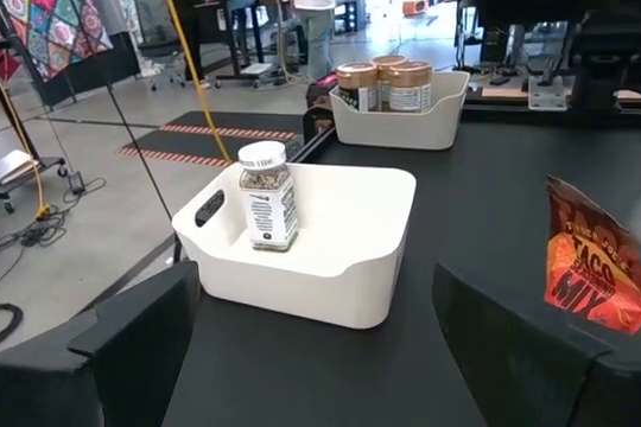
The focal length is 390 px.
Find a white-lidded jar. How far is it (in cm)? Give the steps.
Location: (266, 183)
Edges: (258, 143), (278, 250)
Apparent size = sqrt((278 - 258)^2 + (250 - 143)^2) = 109 px
True size ≈ 11.3 cm
Distance from the camera = focal length * true size / apparent size = 390 * 11.3 / 109 = 40.4 cm
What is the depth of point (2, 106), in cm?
267.1
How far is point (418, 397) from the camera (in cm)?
25.9
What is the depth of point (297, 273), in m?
0.297
